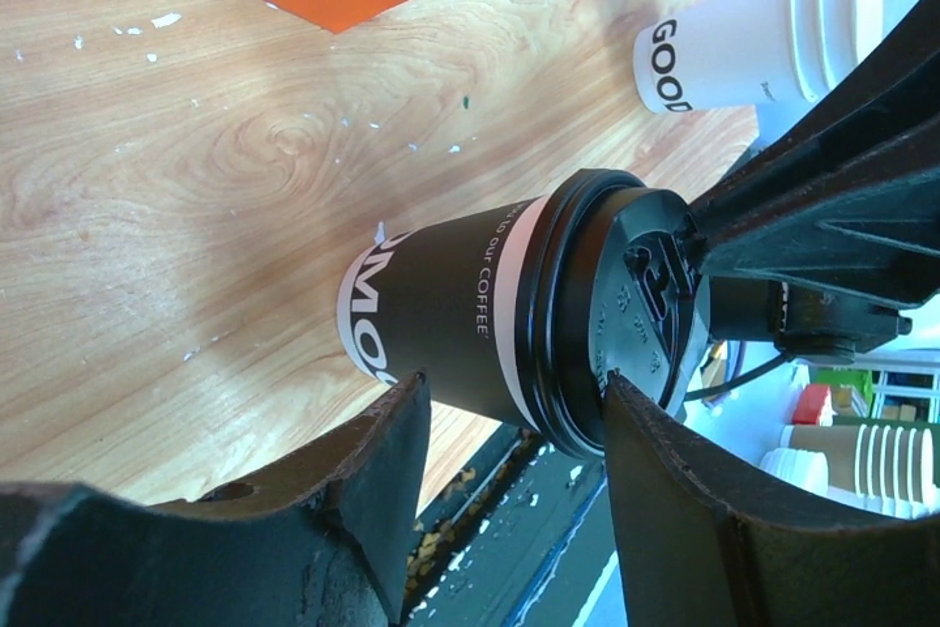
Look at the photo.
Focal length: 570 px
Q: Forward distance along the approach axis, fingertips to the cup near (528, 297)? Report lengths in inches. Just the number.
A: 0.6
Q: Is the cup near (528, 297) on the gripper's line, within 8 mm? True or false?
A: False.
